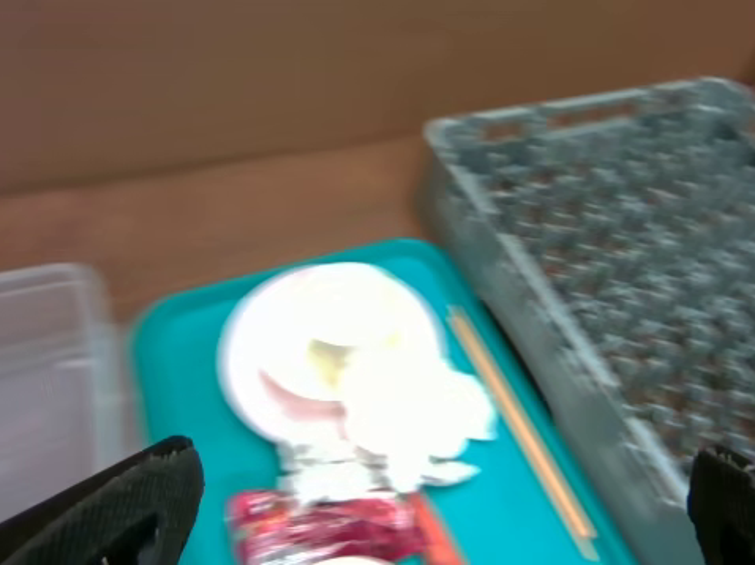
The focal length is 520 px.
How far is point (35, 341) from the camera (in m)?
0.407
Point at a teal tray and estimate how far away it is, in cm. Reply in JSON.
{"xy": [496, 510], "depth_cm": 41.4}
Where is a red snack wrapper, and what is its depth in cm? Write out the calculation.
Location: (367, 526)
Edge pixels: (231, 527), (417, 527)
Span in pixels = 417 − 231 = 186 px
Physical span ≈ 12.7 cm
Depth = focal length × physical span ÷ span in pixels = 520 × 12.7 ÷ 186 = 35.5 cm
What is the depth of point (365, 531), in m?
0.353
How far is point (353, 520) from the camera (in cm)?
35.4
